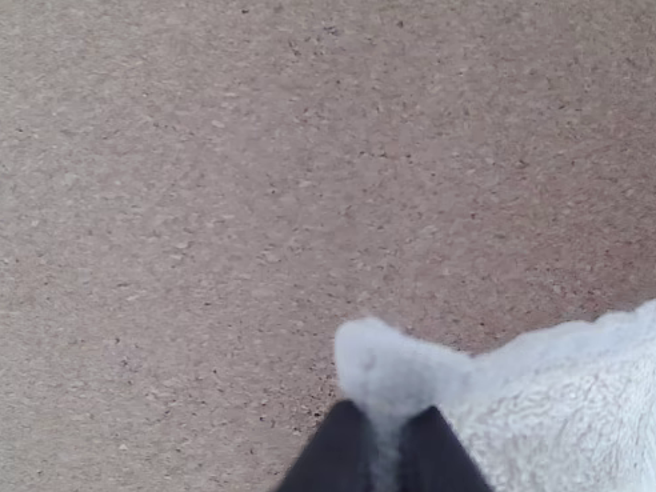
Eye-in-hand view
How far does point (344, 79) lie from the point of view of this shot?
157 mm

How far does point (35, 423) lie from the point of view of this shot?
168 mm

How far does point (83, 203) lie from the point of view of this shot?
160 mm

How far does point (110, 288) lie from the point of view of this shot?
163 mm

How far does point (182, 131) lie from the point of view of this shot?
158 mm

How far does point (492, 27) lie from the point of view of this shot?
156 mm

